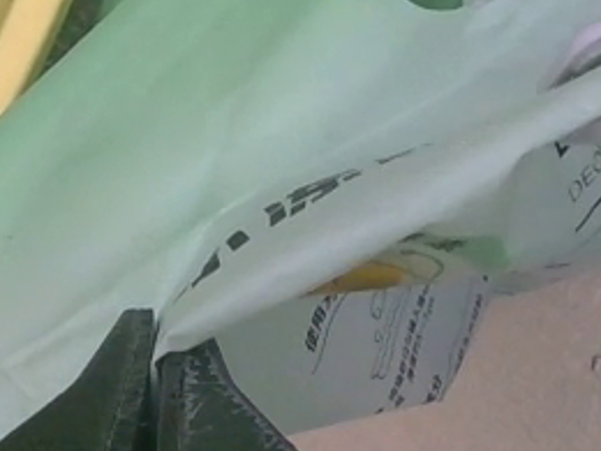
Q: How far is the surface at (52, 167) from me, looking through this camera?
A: ~16 centimeters.
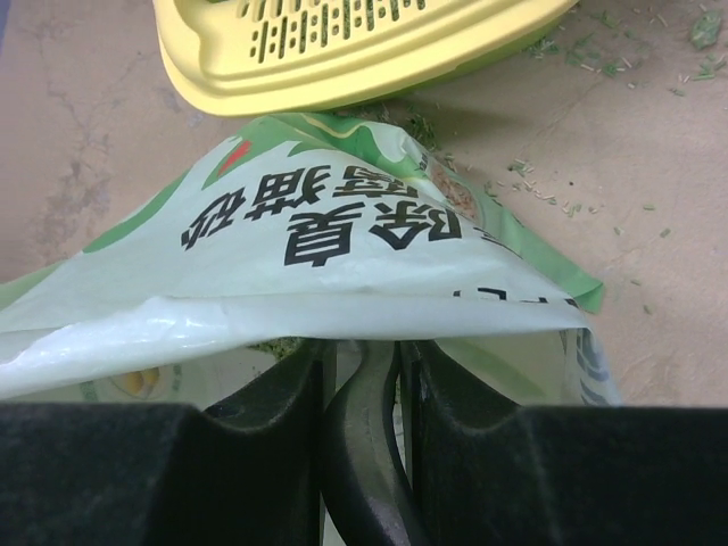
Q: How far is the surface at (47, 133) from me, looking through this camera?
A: ~48 centimeters.
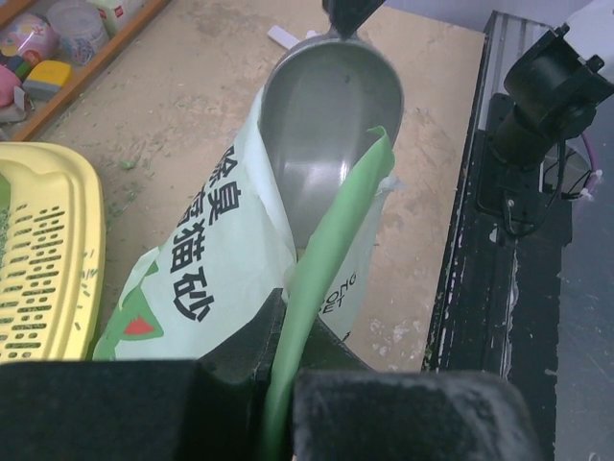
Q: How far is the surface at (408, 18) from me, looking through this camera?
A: ~60 centimeters.
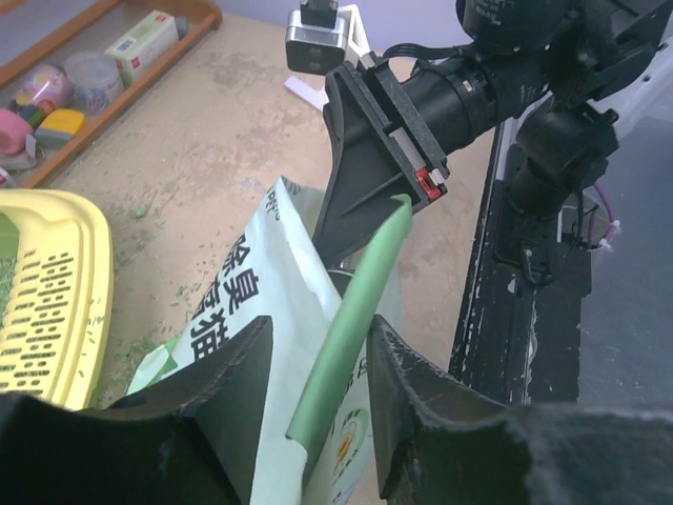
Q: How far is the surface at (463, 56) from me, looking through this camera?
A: ~26 centimeters.
